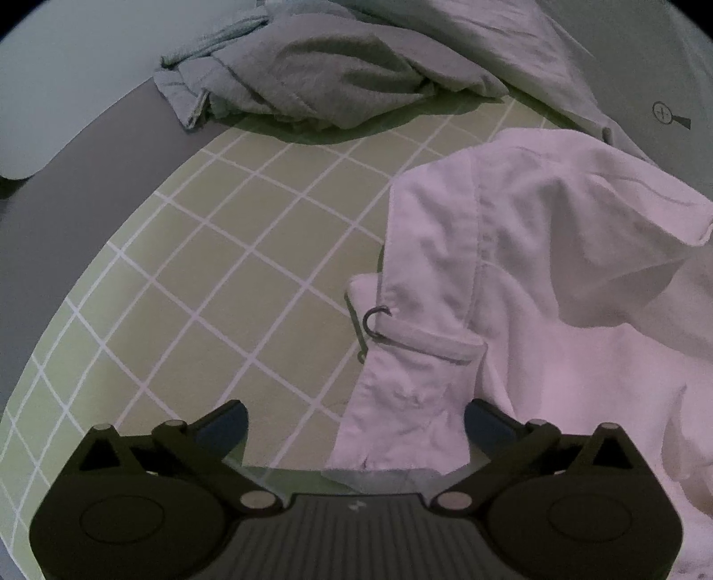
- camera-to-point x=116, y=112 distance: 20.3 centimeters
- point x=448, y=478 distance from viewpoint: 13.2 centimeters
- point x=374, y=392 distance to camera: 13.7 centimeters
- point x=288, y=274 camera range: 16.7 centimeters
